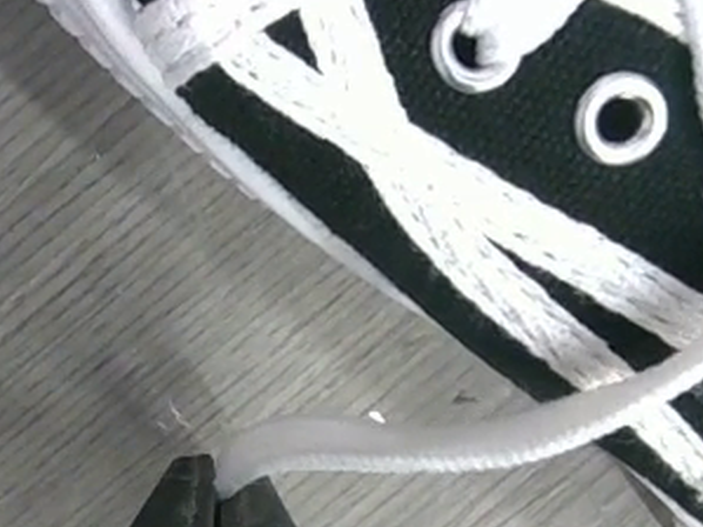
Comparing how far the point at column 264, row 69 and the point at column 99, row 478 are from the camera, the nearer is the point at column 264, row 69.
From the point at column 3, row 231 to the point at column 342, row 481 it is 68 mm.
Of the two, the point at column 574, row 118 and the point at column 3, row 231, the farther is the point at column 3, row 231.
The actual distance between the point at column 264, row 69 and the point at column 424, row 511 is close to 97 mm.
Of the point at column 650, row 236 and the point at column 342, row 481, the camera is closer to the point at column 650, row 236.
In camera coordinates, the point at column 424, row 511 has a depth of 172 mm.
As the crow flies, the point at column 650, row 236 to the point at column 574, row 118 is 14 mm.
